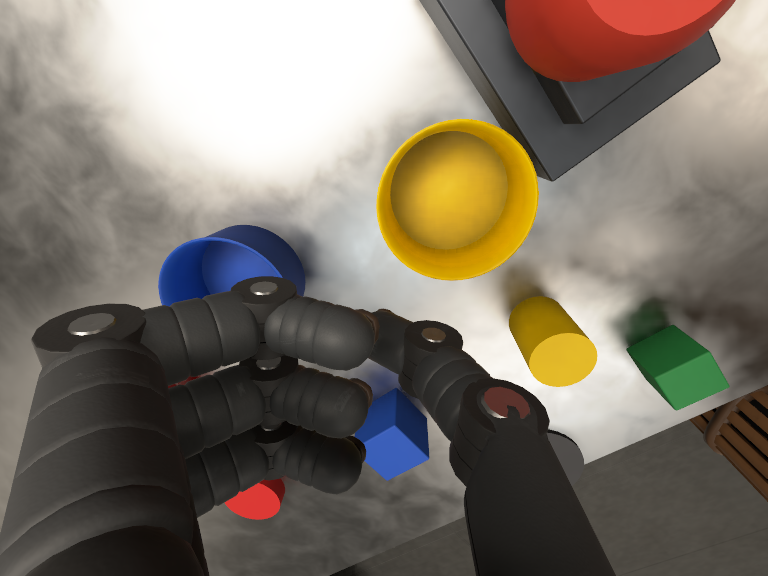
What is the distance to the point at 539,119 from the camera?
24.8 cm

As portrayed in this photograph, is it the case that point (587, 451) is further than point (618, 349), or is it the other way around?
point (587, 451)

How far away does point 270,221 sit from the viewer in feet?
1.123

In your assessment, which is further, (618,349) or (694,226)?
(618,349)

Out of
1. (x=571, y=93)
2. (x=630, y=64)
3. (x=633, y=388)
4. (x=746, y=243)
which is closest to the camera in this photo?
(x=630, y=64)

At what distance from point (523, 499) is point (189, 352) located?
2.84 inches

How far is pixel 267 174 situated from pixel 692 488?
2254 mm

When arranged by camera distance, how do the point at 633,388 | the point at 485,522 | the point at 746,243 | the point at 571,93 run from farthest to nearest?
the point at 633,388 → the point at 746,243 → the point at 571,93 → the point at 485,522

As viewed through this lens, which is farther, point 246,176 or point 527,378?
point 527,378

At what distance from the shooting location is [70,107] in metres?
0.311

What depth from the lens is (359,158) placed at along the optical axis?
313 millimetres

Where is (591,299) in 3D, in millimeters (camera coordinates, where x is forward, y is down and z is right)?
(355, 11, 207)

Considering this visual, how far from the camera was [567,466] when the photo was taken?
17.42 inches

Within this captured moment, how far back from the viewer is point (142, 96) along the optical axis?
304 millimetres

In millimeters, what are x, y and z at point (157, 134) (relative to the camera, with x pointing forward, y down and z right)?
(316, -137, -202)

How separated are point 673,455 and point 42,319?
213.7cm

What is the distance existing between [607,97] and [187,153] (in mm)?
330

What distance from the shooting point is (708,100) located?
0.916 feet

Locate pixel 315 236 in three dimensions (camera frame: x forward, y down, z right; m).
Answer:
(0.346, -0.050, -0.067)

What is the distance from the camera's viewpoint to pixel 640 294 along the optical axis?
1.146 feet

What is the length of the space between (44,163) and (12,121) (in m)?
0.039

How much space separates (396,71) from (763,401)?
943mm

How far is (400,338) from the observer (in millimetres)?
117
